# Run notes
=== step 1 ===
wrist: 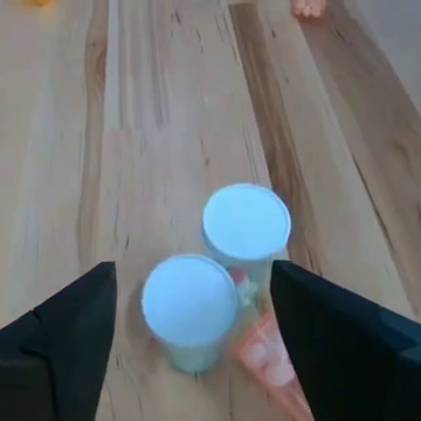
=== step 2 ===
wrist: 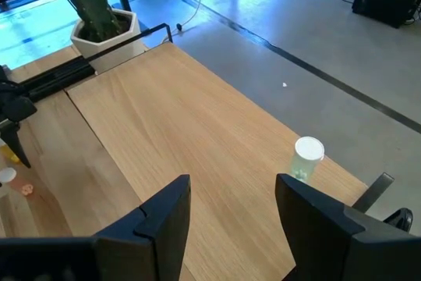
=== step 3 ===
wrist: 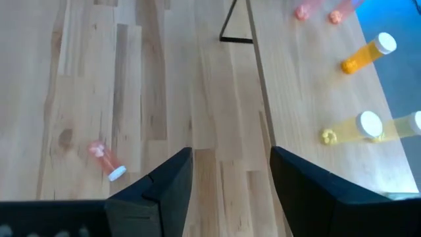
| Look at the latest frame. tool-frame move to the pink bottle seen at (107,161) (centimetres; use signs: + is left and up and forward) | [+17.7, -12.2, +18.8] |
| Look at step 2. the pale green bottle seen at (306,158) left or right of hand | right |
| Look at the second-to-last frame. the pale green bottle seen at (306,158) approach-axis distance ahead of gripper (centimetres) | 11.1 |
